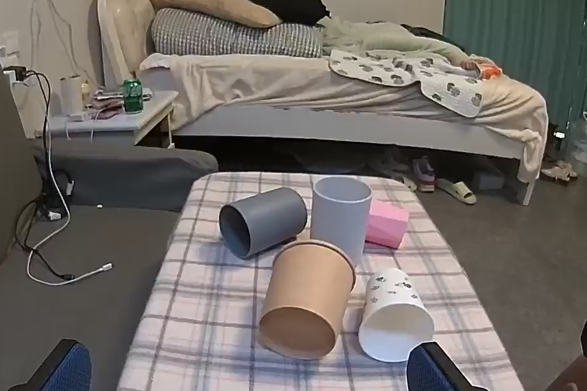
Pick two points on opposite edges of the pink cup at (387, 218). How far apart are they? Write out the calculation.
Actual size ~ 6.2 cm
Edges: (383, 247), (391, 202)
Apparent size = sqrt((391 - 383)**2 + (247 - 202)**2) = 46 px
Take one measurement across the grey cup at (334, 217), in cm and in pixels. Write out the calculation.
Actual size ~ 6.8 cm
Edges: (310, 214), (367, 223)
Apparent size = sqrt((367 - 310)**2 + (223 - 214)**2) = 58 px
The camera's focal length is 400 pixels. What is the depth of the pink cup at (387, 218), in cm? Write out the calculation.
Distance from the camera = focal length * actual size / apparent size = 400 * 6.2 / 46 = 53.9 cm
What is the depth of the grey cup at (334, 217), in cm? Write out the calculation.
Distance from the camera = focal length * actual size / apparent size = 400 * 6.8 / 58 = 46.9 cm
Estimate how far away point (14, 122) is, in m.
0.903
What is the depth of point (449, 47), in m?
1.774
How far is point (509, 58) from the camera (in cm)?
262.7
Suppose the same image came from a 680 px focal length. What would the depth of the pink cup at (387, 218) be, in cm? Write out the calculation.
Distance from the camera = focal length * actual size / apparent size = 680 * 6.2 / 46 = 91.7 cm
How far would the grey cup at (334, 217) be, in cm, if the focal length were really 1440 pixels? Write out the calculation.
Distance from the camera = focal length * actual size / apparent size = 1440 * 6.8 / 58 = 168.8 cm
